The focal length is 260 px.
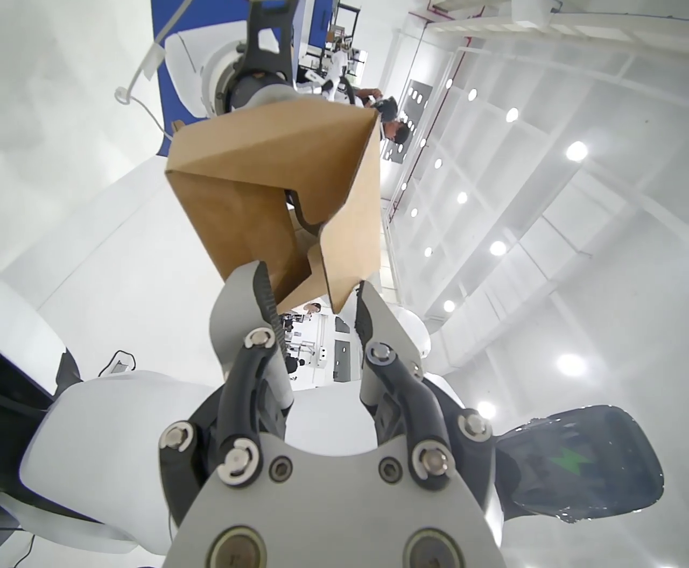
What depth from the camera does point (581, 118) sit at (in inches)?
158.12

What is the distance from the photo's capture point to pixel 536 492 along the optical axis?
0.362m

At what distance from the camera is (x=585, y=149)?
3952 millimetres

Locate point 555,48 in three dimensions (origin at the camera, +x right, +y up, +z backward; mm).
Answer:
(4273, 4714, -4404)

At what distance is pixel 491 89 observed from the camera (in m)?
5.858

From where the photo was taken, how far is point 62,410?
1.042 ft

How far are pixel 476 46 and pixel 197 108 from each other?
30.916ft

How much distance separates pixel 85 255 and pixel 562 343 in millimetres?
5738

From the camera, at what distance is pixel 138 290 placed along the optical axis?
5.308 feet

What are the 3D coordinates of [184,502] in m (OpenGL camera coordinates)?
(-0.035, -0.049, -0.056)

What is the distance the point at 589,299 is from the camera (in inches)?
147.88

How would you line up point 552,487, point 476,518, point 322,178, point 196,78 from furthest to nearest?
point 552,487
point 196,78
point 322,178
point 476,518

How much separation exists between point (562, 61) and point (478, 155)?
2237 mm

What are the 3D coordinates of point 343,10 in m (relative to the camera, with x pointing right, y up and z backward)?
(0.096, 3.366, -2.864)

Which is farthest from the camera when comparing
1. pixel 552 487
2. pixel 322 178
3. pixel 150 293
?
pixel 150 293

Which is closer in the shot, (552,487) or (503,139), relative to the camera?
(552,487)

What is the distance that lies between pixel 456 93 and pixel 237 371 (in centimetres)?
940.4

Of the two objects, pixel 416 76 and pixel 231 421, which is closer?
pixel 231 421

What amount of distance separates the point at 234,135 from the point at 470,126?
8.272 meters

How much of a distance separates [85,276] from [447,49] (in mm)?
9581

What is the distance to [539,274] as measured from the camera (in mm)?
4455

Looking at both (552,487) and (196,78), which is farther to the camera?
(552,487)

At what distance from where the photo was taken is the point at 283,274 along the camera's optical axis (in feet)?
0.423
